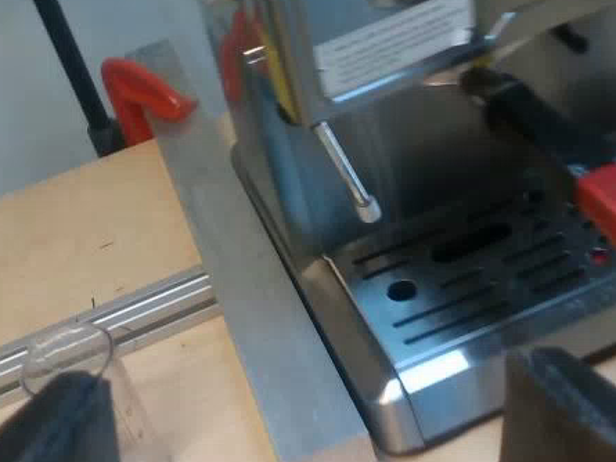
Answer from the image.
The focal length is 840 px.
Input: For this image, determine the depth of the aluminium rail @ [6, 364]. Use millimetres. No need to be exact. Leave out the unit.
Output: 599
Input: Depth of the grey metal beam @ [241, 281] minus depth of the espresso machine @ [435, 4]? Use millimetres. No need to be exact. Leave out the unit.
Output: 219
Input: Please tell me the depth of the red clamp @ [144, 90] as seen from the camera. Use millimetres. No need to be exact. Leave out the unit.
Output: 757
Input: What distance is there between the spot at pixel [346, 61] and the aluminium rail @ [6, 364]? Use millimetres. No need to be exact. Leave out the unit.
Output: 380
